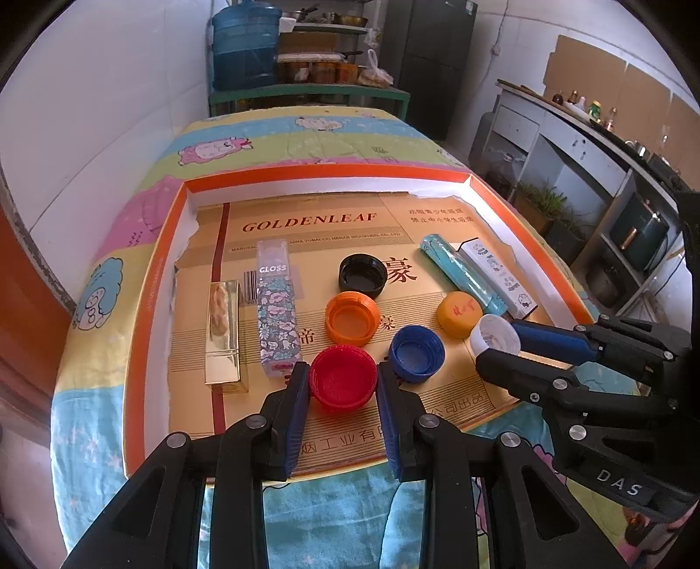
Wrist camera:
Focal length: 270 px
Prompt: pick left or right: which way must the gold box located at (223, 333) move to be horizontally centred in the image?
1. right
2. left
Response: 1

Prompt: Toward the shallow orange-rimmed tray located at (149, 285): must the blue cap located at (416, 352) shift left or right in the frame?
1. left
2. right
Response: 1

Prompt: Is the gold box located at (223, 333) to the left or right of the red cap located at (344, 385) in the image?
1. right
2. left
Response: 2

Prompt: To get the black cap located at (362, 276) over to the gold box located at (223, 333), would it have to go right or left in the image?
1. right
2. left
Response: 2

Prompt: What horizontal direction, left or right, takes the yellow-orange cap located at (462, 313) to the open orange cap located at (352, 317) in this picture?
1. right
2. left
Response: 2

Prompt: Picture-wise, does getting the red cap located at (344, 385) to the shallow orange-rimmed tray located at (149, 285) require moving it down or up?
1. up
2. down
Response: 1

Prompt: If the floral gloss box located at (276, 307) were picked up and set down at the yellow-orange cap located at (462, 313), which way would it have moved across the image: left or right?
1. right
2. left
Response: 1

